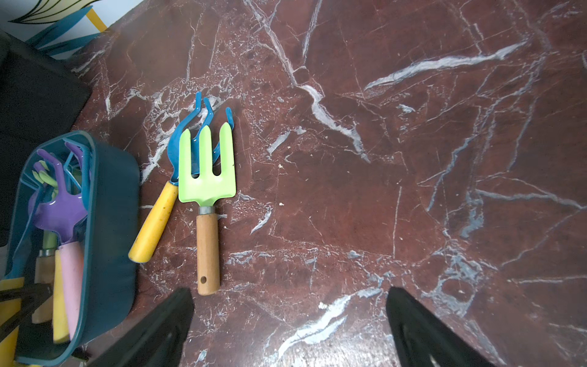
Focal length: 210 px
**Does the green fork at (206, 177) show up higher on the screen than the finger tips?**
yes

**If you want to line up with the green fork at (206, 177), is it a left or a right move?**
left

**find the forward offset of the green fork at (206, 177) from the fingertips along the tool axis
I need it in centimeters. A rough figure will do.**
16 cm

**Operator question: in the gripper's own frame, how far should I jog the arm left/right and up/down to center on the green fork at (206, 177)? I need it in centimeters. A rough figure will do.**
left by 10 cm, down by 2 cm

